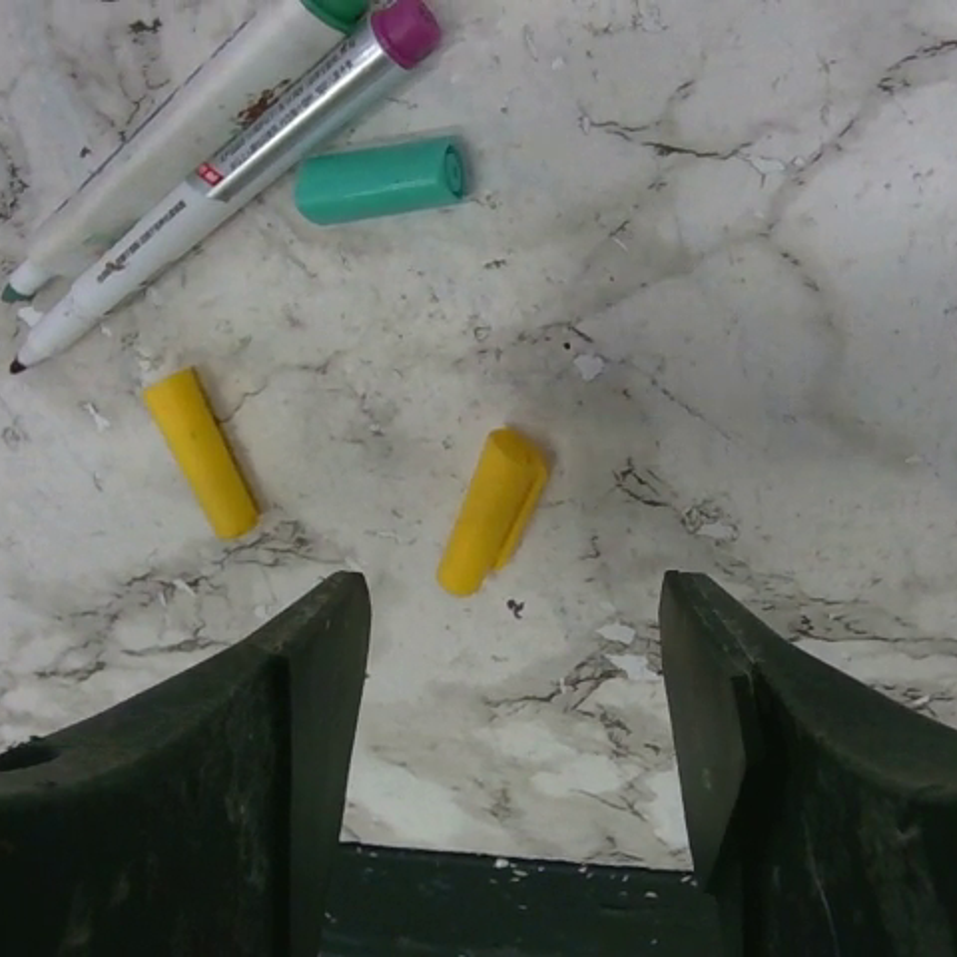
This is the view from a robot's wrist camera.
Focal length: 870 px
open gripper how much for the teal cap at [377, 180]? Report lengths in m. Just the number.

0.012

How long does the teal cap at [377, 180] measure from end to end? Report lengths in m. Just the number.

0.032

Work out whether the white pen at [371, 60] or the yellow cap at [178, 403] is the more distant one.

yellow cap

Guess how far the teal cap at [377, 180] is from the lens. Report lengths in m. Just the number.

0.158

